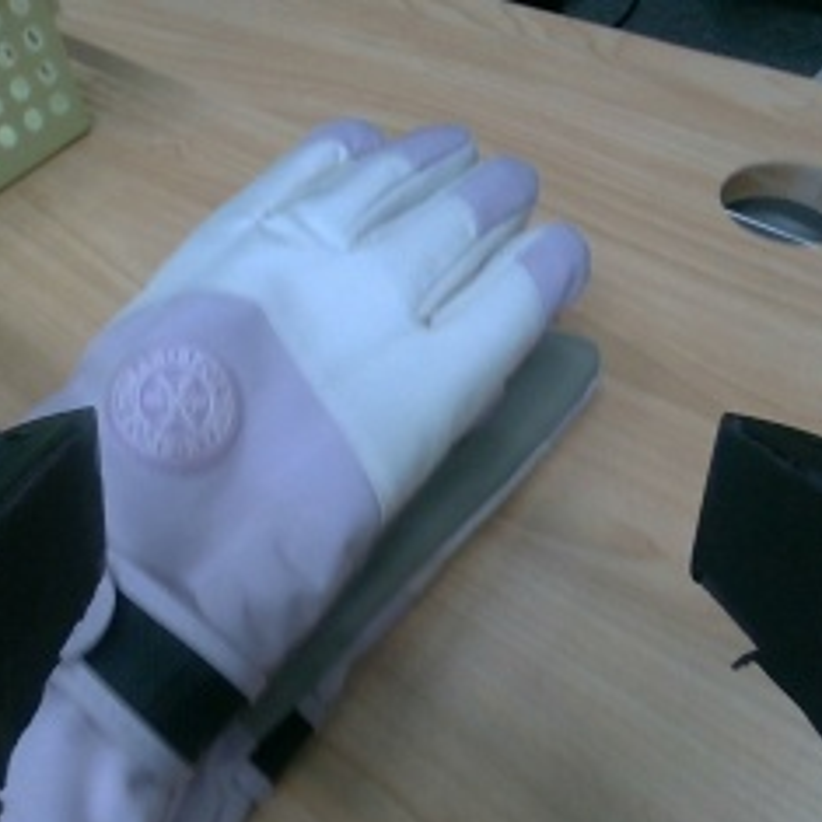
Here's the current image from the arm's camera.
### To push the dark strap seen at [155, 673] off the farther of the photo's left and right edges, which side of it do I poke, left or right?
left

### Which way, left or right, is the correct direction to pan the camera to centre the round embossed badge seen at [176, 404]?
left

